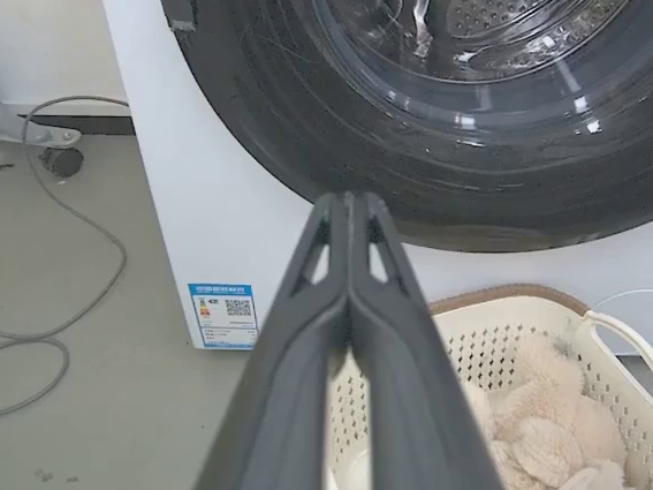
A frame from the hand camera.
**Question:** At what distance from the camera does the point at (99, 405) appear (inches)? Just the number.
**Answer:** 27.5

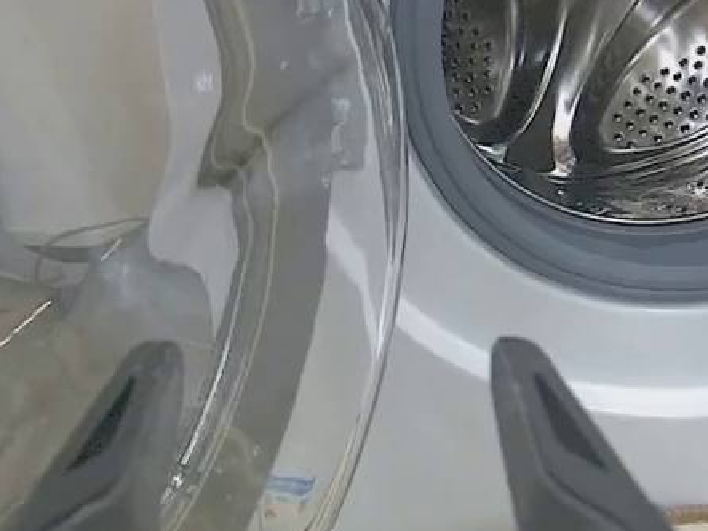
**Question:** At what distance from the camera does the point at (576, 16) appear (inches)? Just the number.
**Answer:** 31.1

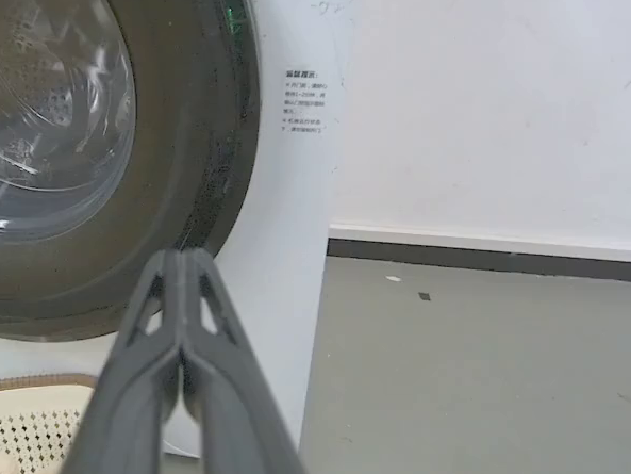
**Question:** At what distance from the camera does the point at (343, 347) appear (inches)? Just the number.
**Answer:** 34.3

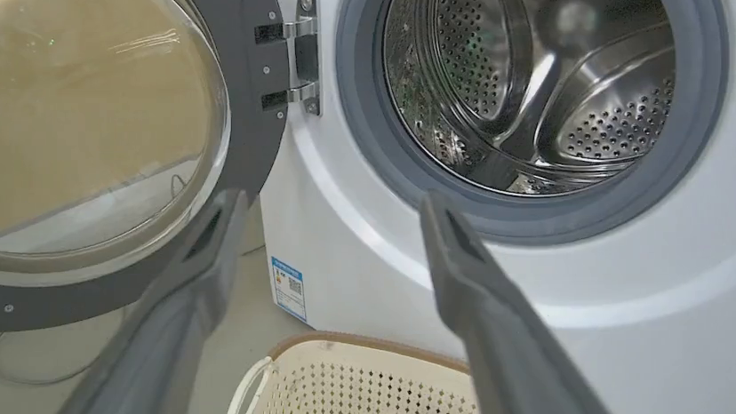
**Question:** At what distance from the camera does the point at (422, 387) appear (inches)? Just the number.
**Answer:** 22.6

